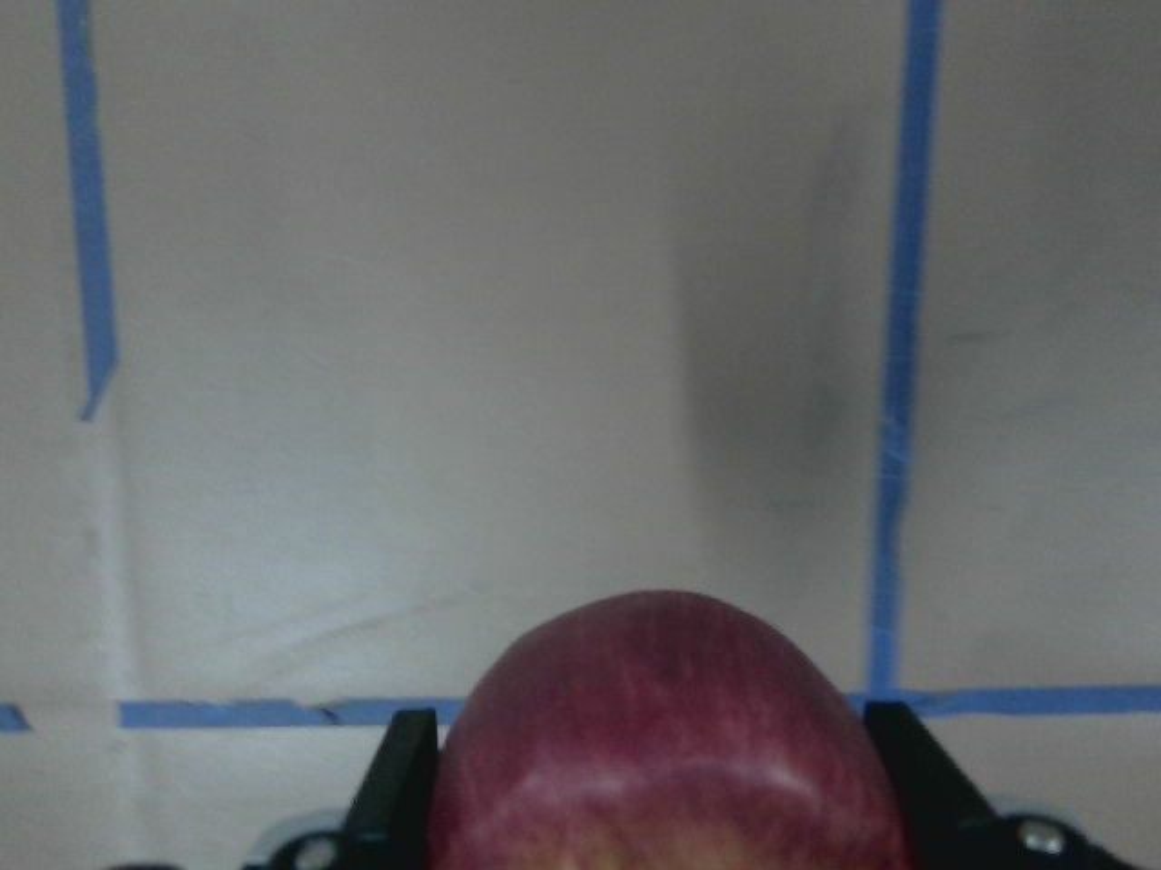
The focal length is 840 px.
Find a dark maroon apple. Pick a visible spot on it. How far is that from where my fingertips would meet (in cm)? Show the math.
Where the fingertips would meet: at (646, 738), depth ≈ 16.0 cm
Dark maroon apple: at (655, 733), depth ≈ 12.5 cm
Forward = object depth − fingertip depth = 12.5 − 16.0 = -3.5 cm
Right of the fingertips ≈ -0.1 cm
Down from the fingertips ≈ -1.3 cm
Distance = √(forward² + right² + down²) = √((-3.5)² + (-0.1)² + (-1.3)²) = 3.7 cm
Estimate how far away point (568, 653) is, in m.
0.143
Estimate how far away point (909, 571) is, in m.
0.268
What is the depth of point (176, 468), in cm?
26.4
